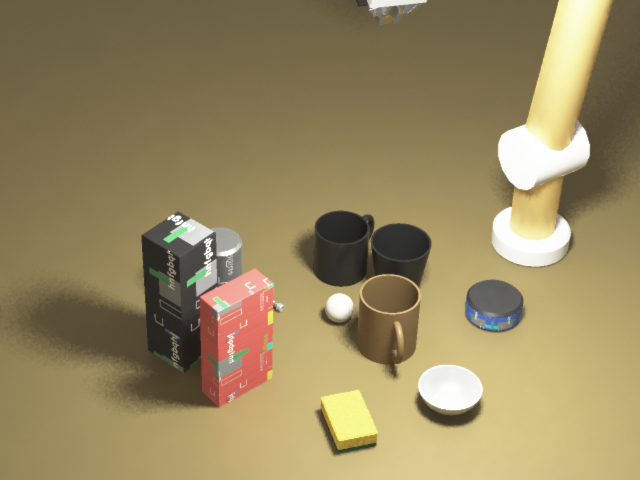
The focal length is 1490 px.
In this image, the depth of the box at column 236, row 337 is roughly 2.01 m.
In this image, the depth of the sponge at column 348, row 421 is roughly 2.02 m.
In the comparison between the point at column 373, row 90 and the can at column 494, row 305, the closer to the camera is the can at column 494, row 305.
